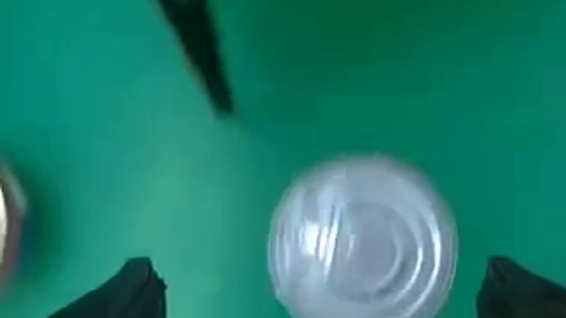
is the gripper right of the silver-lidded tin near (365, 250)
Answer yes or no.
Answer:
no
How far forward until the jaws are level with the silver-lidded tin, in meters?
Answer:
0.137 m more.
